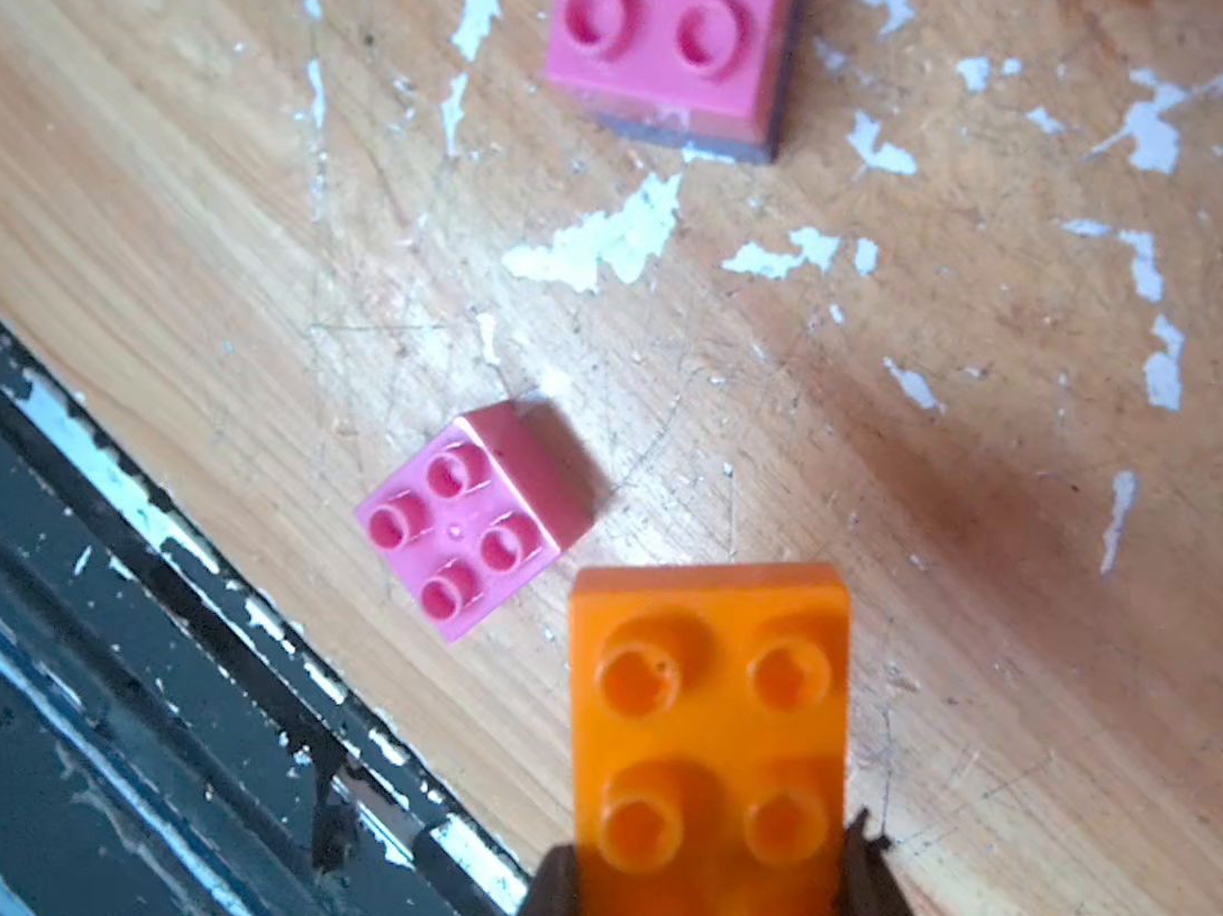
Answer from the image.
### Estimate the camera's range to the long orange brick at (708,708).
roughly 0.08 m

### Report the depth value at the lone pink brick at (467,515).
roughly 0.14 m

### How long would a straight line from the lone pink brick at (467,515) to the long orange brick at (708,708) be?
roughly 0.08 m

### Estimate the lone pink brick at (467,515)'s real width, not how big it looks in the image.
roughly 0.04 m

